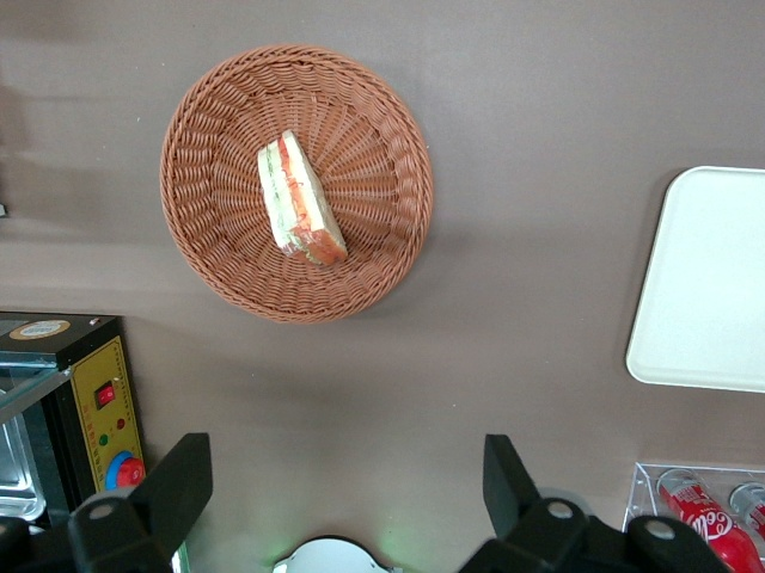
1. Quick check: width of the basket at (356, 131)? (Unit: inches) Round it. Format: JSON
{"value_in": 11}
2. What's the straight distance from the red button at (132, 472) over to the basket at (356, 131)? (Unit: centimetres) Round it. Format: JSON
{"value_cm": 53}
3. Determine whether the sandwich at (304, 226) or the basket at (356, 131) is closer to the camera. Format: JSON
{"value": "sandwich"}
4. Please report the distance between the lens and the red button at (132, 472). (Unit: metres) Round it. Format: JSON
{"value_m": 0.62}
